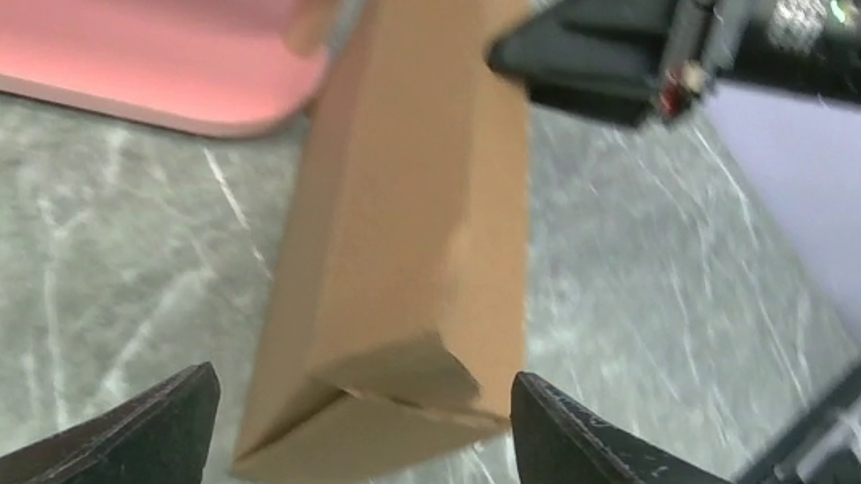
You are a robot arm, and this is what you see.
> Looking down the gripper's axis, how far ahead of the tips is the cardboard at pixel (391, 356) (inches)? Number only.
1.4
